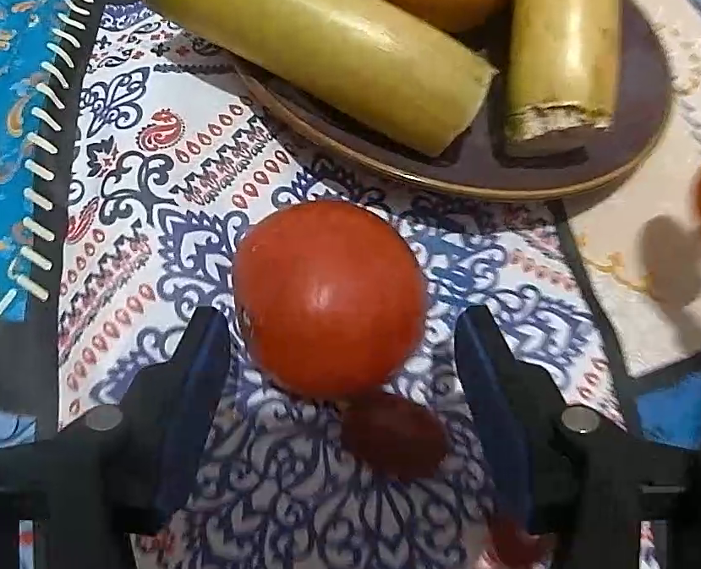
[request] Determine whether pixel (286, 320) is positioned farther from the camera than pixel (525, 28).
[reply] Nope.
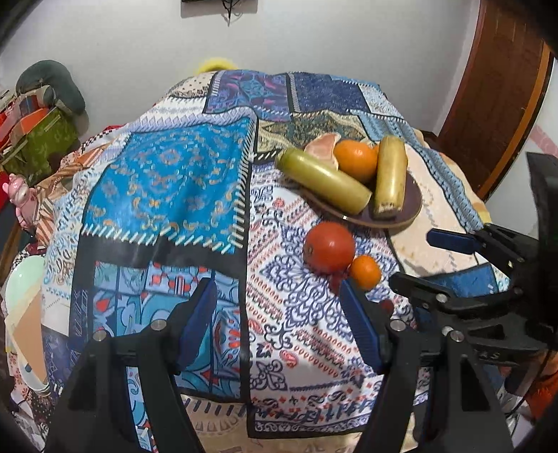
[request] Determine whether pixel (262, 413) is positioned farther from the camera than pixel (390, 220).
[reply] Nope.
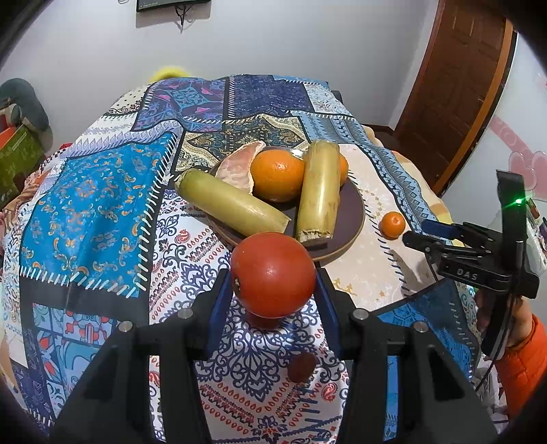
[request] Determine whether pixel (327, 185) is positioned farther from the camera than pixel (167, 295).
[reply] Yep.
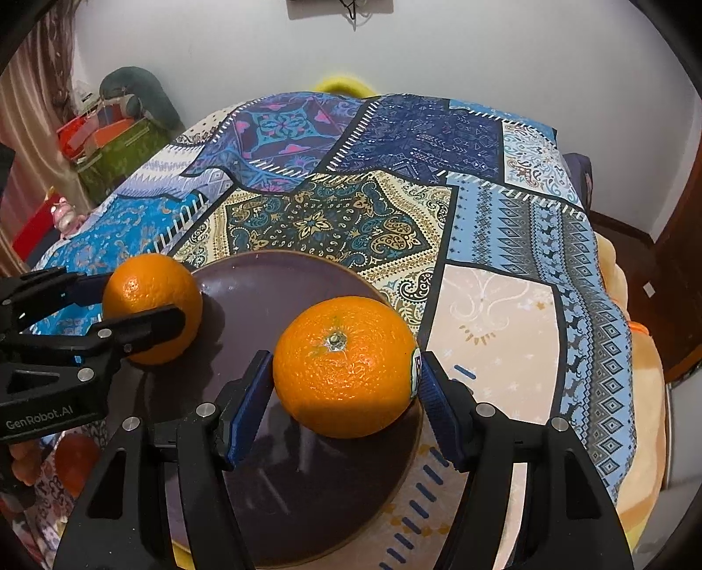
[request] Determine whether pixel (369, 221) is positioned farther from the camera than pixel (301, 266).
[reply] Yep.
